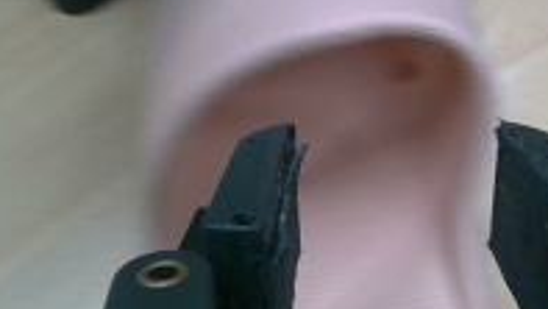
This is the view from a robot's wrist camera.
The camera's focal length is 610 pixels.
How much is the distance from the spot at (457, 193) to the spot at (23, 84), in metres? 0.156 m
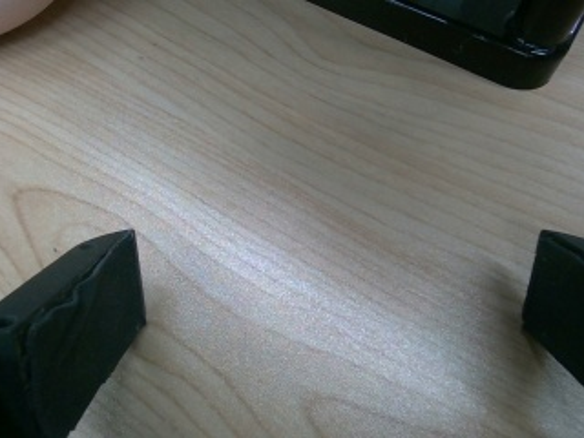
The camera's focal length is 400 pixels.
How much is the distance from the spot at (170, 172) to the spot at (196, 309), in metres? 0.042 m
